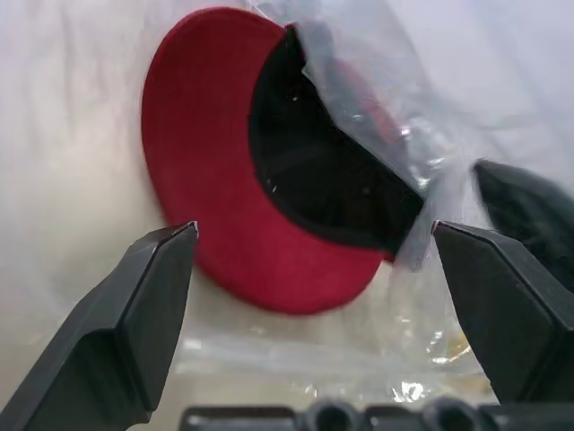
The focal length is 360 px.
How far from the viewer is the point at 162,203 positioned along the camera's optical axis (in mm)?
142

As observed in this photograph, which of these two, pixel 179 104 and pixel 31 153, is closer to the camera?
pixel 31 153

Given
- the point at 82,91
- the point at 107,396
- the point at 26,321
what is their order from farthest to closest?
the point at 82,91, the point at 26,321, the point at 107,396

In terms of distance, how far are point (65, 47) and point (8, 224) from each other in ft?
0.241

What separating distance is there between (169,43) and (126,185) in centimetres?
7.6

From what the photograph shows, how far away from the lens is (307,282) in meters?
0.178

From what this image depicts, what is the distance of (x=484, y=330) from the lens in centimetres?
7.4

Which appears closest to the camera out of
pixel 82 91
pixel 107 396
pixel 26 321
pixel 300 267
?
pixel 107 396

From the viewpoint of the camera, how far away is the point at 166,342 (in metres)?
0.078

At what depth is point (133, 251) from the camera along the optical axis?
7.6 cm

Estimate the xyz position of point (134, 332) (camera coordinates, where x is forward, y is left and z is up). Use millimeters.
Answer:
(62, 27, -21)

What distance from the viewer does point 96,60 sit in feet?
0.456

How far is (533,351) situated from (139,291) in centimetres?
7.2

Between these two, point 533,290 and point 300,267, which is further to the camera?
point 300,267

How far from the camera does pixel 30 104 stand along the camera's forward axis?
11.2 cm

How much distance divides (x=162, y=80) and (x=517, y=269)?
151 mm

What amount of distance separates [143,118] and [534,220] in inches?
6.38

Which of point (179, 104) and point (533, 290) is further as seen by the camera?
point (179, 104)

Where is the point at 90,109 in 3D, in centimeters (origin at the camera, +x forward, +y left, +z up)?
(13.0, 7.3, 4.0)

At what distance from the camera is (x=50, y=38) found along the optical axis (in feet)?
0.411

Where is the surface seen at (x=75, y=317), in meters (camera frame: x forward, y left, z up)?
(0.061, 0.037, -0.017)

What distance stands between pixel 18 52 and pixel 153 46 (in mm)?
65

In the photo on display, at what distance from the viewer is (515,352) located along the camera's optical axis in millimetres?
66
